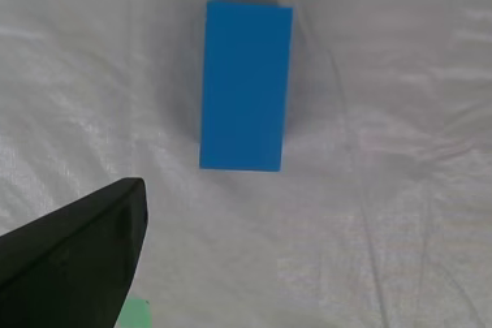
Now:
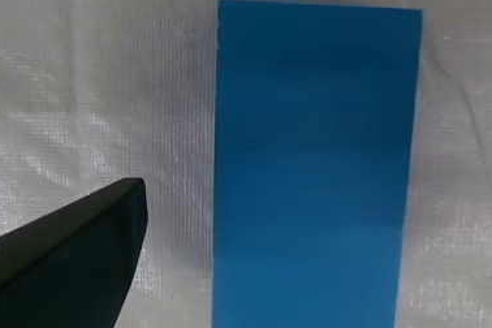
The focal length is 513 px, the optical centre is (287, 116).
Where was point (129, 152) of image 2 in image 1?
[159, 73]
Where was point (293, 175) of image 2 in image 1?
[239, 76]
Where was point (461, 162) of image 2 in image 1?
[328, 83]
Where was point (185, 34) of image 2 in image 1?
[189, 14]
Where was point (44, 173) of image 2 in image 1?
[115, 82]
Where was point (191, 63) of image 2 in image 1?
[192, 28]
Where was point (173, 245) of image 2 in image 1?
[180, 122]
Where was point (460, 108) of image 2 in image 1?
[327, 56]
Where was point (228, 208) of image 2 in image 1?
[210, 90]
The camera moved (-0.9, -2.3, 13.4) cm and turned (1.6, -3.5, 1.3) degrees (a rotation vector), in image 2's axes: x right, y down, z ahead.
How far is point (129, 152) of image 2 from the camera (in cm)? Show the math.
Same point in image 1: (159, 73)
Lens distortion: small
With the camera's turn undone = (159, 73) rotated by (-1.6, 3.5, -1.3) degrees = (191, 90)
Parallax in x = 191 - 129 = 62 px
Pixels from centre = 191 - 287 = -96 px
Depth = (focal length * move right - pixels from centre * move ahead) / parallax = (513 * (-0.9) - (-96) * 13.4) / 62 = (-461.7 - (-1286.4)) / 62 = 824.7 / 62 = 13.3 cm
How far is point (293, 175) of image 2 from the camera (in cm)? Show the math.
Same point in image 1: (239, 76)
Lens distortion: small
With the camera's turn undone = (239, 76) rotated by (-1.6, 3.5, -1.3) degrees = (270, 91)
Parallax in y = 91 - 175 = -84 px
Pixels from centre = 91 - 116 = -25 px
Depth = (focal length * move down - pixels from centre * move ahead) / parallax = (513 * (-2.3) - (-25) * 13.4) / (-84) = (-1179.9 - (-335)) / (-84) = -844.9 / (-84) = 10.1 cm
